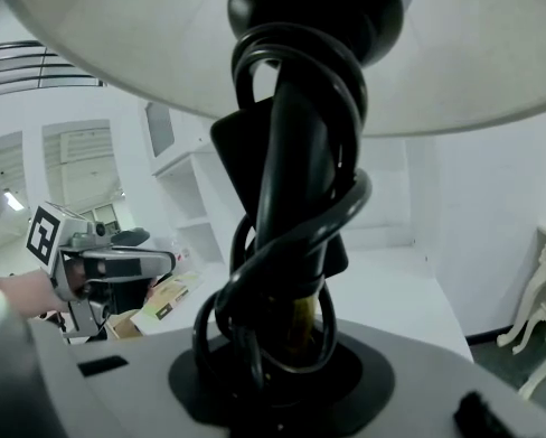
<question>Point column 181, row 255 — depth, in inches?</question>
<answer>28.4 inches, roughly.</answer>
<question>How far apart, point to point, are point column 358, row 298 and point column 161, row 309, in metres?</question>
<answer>0.649 metres or so.</answer>
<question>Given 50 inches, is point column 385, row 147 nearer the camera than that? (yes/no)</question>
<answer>Yes</answer>
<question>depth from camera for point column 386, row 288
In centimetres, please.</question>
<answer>Looks like 38.2 centimetres.</answer>
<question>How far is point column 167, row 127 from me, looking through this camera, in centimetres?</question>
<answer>Looks like 58.8 centimetres.</answer>
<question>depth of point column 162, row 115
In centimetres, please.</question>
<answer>The camera is 58.1 centimetres from point column 162, row 115.</answer>
